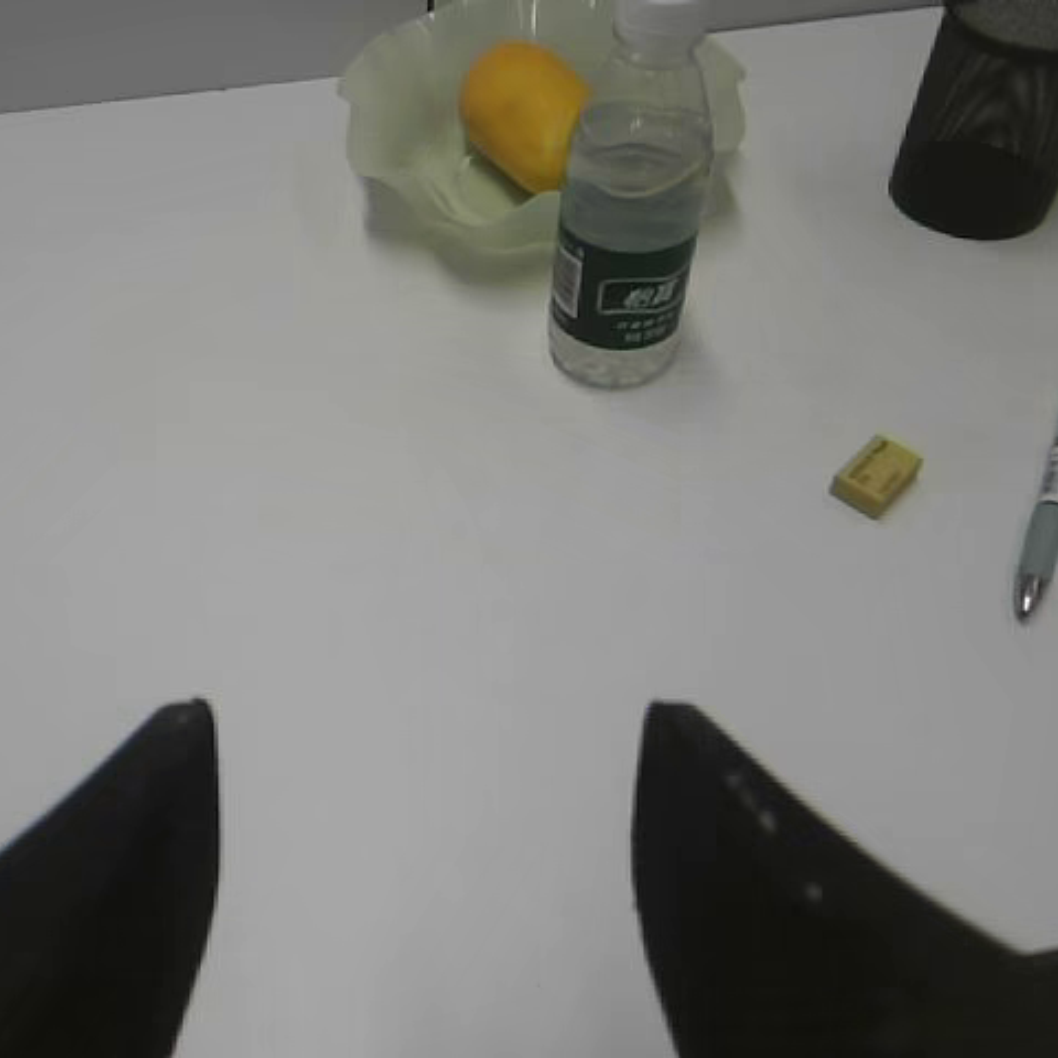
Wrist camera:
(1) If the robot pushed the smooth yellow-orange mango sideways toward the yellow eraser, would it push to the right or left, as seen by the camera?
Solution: Right
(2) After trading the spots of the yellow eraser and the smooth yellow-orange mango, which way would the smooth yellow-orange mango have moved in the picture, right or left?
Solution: Right
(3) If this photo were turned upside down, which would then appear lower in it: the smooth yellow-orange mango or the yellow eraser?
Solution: The smooth yellow-orange mango
